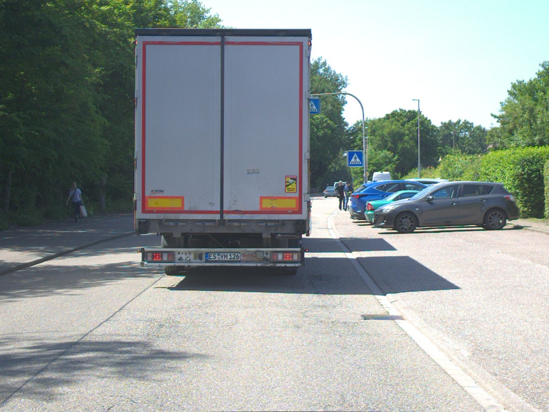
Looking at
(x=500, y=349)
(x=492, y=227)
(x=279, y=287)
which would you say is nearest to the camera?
(x=500, y=349)

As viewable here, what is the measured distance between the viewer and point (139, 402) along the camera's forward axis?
8152mm

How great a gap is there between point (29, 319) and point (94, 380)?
16.7 ft

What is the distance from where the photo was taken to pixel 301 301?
16.0 metres

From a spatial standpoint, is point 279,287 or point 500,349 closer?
point 500,349

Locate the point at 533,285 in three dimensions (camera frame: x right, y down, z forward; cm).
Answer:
(374, 115, 1695)

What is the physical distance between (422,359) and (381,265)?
37.9ft

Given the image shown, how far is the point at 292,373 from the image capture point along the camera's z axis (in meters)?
9.75

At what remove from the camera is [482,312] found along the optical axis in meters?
14.2

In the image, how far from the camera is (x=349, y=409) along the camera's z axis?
8150mm

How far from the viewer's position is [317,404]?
8.21m

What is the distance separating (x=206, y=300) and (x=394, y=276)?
15.3 feet

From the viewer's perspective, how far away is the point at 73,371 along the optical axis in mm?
9591

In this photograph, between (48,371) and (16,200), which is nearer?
(48,371)

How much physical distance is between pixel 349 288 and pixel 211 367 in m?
8.29

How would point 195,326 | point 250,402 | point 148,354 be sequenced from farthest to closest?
point 195,326
point 148,354
point 250,402

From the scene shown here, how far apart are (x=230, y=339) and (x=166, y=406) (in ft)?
12.4

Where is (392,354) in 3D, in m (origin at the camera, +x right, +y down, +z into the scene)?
(1.10, 1.39, 11.02)

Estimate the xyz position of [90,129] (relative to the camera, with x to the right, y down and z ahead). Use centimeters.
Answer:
(-722, -298, 4609)

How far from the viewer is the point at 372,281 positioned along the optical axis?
19280mm

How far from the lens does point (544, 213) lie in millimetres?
42011

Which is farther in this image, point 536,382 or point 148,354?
point 148,354

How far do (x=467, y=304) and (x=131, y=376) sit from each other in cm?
679
